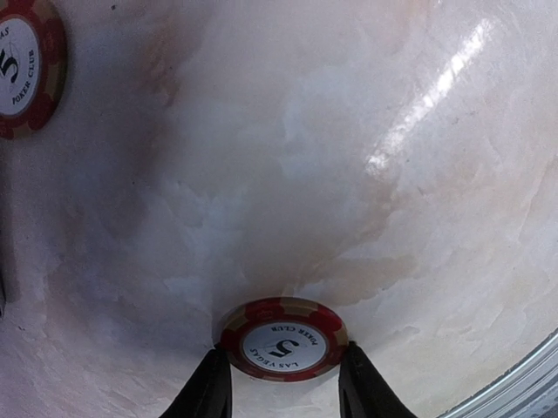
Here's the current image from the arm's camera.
Q: in the end effector's frame, how should the end effector translate to align with the red-and-white poker chip at (x=275, y=339)?
Left 0.2 cm and up 1.3 cm.
